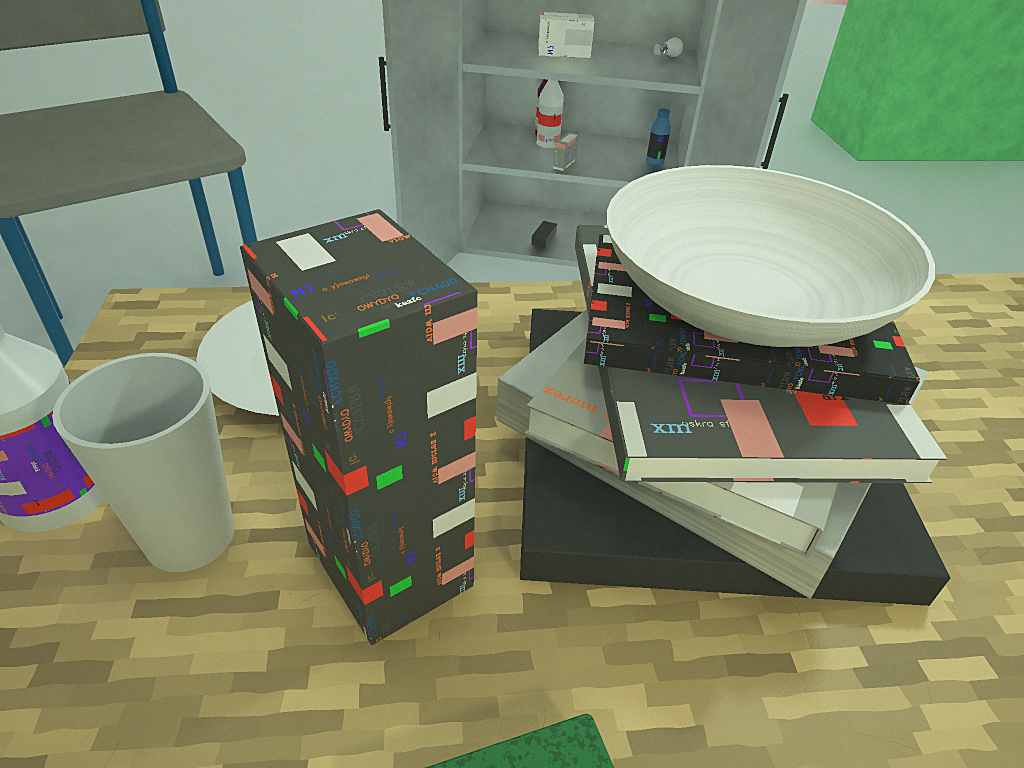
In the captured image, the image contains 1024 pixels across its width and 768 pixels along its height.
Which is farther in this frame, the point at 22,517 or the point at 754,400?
the point at 22,517

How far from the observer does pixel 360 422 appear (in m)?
0.28

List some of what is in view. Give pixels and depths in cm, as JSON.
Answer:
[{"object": "bowl", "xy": [767, 254], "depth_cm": 45.3}, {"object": "cup", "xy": [160, 468], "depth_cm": 34.6}]

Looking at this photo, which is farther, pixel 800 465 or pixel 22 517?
pixel 22 517

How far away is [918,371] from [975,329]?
8.62 inches

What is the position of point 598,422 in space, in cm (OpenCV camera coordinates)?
(4.7, 2.1, 38.7)

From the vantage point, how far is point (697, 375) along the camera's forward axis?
15.34 inches

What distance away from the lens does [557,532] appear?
0.40m

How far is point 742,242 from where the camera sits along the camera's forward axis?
1.505 feet

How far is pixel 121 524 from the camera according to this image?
0.43 metres

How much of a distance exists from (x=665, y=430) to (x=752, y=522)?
0.213 feet

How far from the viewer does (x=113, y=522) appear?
0.43m

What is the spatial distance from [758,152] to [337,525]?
132.3 cm

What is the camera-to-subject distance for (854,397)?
0.38m

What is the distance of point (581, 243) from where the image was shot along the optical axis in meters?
0.50

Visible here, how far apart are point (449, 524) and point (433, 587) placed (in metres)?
0.05

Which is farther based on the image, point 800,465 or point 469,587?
point 469,587

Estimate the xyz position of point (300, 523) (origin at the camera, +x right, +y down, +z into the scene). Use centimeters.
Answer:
(-13.1, 8.6, 43.7)
